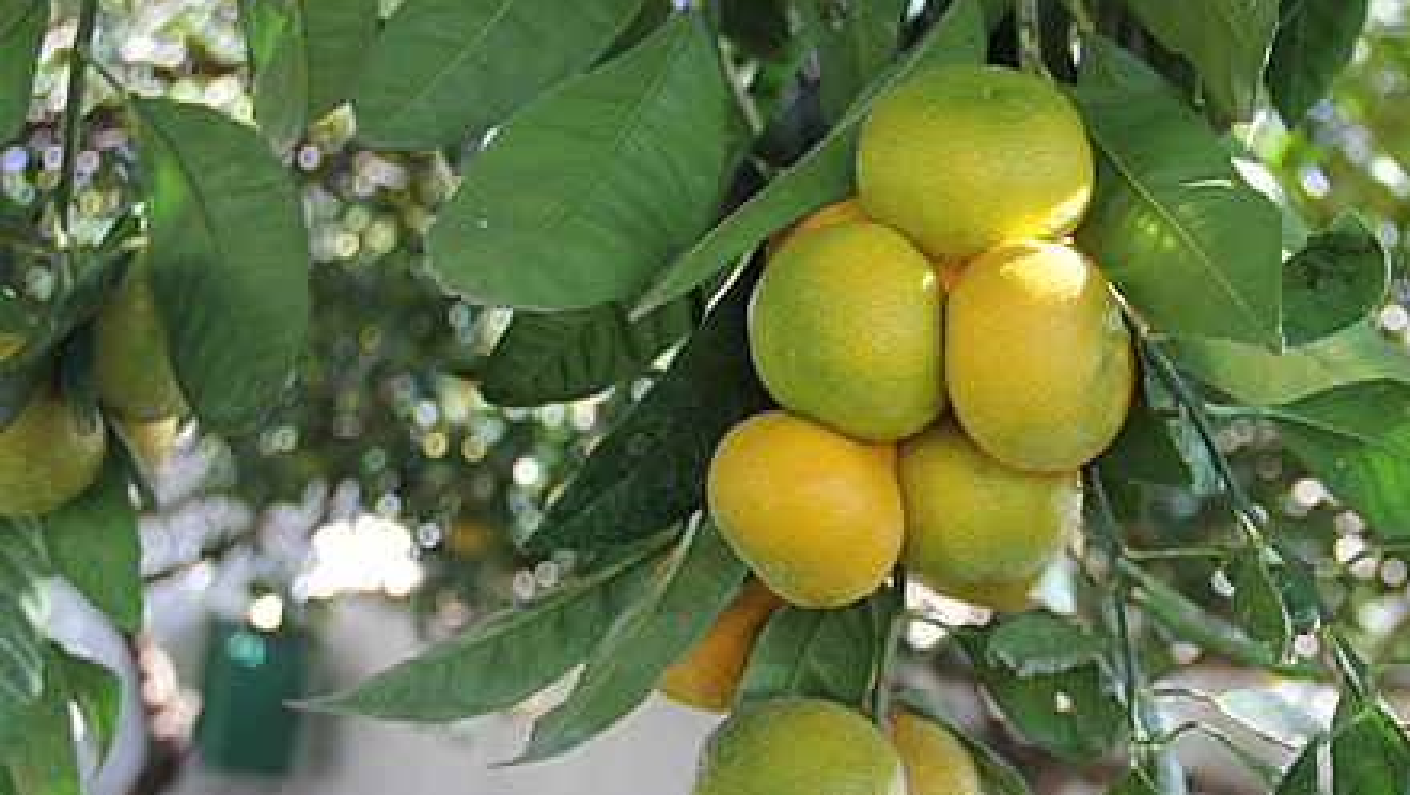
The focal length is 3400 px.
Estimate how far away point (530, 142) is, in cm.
91.9
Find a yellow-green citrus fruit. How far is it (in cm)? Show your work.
Pixel: (975, 161)
Edge pixels: (857, 158), (1094, 165)
Apparent span = sqrt((1094 - 857)^2 + (165 - 158)^2) = 237 px
True span: about 6.1 cm
Distance from the camera = focal length * true span / apparent span = 3400 * 6.1 / 237 = 87.5 cm
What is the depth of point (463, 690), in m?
0.92
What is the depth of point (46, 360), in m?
1.02
